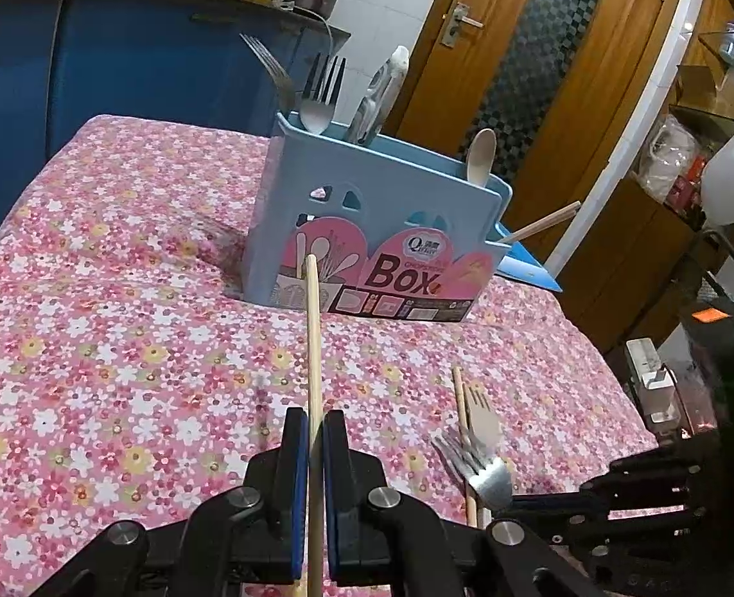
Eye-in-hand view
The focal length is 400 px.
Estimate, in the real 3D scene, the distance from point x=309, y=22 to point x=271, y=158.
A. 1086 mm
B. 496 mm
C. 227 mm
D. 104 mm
A. 1086 mm
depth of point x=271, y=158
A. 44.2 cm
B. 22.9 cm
B. 22.9 cm
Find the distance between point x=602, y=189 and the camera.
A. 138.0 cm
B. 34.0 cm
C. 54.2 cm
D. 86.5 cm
A. 138.0 cm
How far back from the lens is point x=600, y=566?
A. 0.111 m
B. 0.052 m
A. 0.111 m
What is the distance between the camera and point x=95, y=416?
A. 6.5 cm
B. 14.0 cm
B. 14.0 cm
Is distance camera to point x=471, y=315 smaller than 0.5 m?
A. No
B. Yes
B. Yes
